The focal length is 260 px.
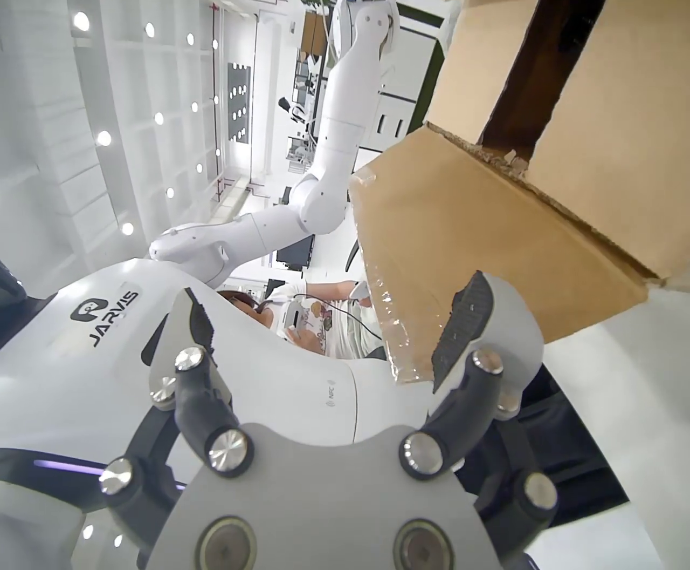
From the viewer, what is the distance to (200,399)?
2.70 inches

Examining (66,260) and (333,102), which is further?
(66,260)

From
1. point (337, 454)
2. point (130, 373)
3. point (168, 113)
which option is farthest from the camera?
point (168, 113)

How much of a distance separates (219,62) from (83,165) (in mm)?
3854

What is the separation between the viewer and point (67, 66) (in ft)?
9.79

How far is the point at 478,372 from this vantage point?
0.232 feet

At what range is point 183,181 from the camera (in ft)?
19.08

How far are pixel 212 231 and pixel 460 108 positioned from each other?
1.481 feet

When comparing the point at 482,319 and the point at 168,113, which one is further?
the point at 168,113

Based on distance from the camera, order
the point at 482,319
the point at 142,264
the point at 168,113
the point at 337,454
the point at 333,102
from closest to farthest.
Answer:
the point at 337,454
the point at 482,319
the point at 142,264
the point at 333,102
the point at 168,113

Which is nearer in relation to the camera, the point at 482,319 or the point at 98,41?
the point at 482,319

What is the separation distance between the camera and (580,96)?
12.9cm

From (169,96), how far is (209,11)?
2.16 metres

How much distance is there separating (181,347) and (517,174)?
0.23 meters

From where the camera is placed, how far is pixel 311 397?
0.34m

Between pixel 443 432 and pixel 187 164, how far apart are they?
7.11 m

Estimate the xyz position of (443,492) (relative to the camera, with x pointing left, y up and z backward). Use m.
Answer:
(-0.023, -0.045, -0.050)

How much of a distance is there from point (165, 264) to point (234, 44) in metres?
7.30

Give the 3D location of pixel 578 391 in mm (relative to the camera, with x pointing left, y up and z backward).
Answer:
(-263, -124, -250)

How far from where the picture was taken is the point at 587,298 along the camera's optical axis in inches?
4.44

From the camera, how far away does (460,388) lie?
0.234 feet

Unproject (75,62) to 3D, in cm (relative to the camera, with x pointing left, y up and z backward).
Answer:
(348.7, 289.9, -306.6)

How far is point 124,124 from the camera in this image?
13.238 ft
